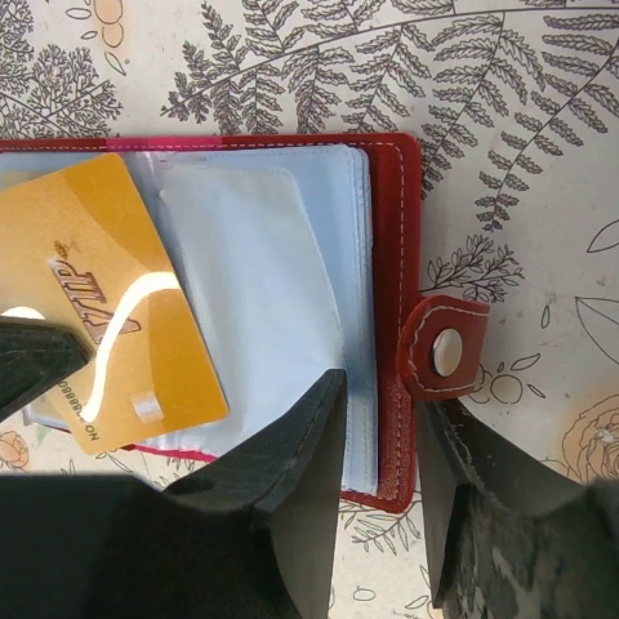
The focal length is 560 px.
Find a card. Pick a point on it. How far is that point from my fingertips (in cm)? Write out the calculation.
Where the fingertips would meet: at (380, 384), depth ≈ 14.9 cm
Card: at (53, 244), depth ≈ 16.0 cm
Ahead = object depth - fingertip depth = 16.0 - 14.9 = 1.1 cm
Right of the fingertips ≈ -9.4 cm
Down from the fingertips ≈ -3.9 cm
Straight-line distance = √(ahead² + right² + down²) = √(1.1² + (-9.4)² + (-3.9)²) = 10.2 cm
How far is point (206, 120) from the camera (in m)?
0.16
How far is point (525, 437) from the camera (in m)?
0.15
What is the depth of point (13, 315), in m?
0.17
